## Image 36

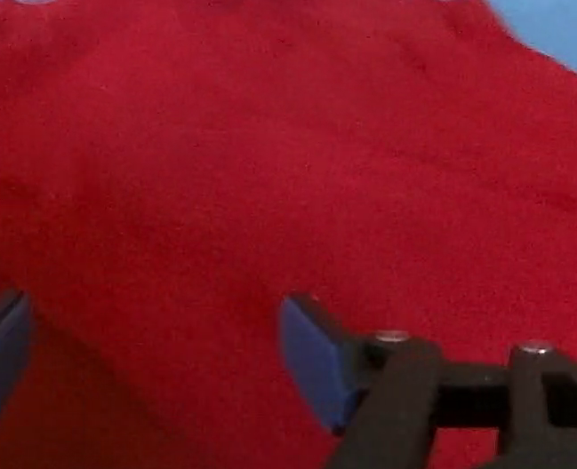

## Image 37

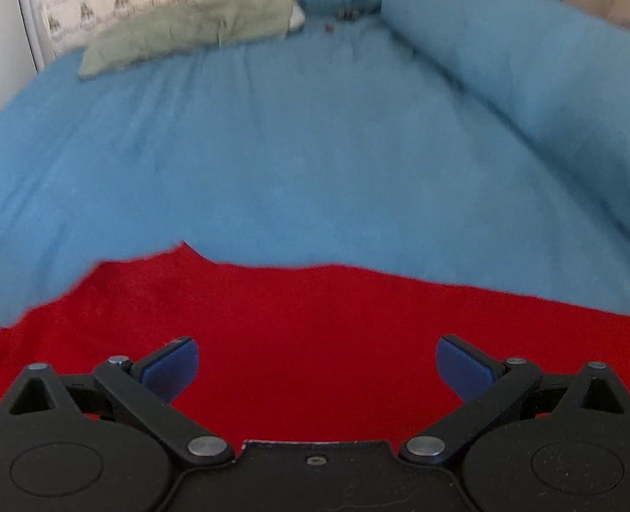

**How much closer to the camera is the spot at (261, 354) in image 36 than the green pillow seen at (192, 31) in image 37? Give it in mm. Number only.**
645

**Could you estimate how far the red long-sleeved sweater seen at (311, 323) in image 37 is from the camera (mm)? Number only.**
257

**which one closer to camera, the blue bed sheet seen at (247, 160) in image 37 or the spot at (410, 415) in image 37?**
spot at (410, 415) in image 37

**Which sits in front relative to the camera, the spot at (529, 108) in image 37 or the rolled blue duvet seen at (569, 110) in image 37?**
rolled blue duvet seen at (569, 110) in image 37

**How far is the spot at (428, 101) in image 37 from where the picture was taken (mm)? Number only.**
509

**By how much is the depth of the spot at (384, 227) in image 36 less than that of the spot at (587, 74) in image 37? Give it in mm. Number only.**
112

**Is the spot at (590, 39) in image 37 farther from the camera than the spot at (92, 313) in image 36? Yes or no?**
yes

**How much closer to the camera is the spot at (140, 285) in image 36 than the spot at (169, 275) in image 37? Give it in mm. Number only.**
111

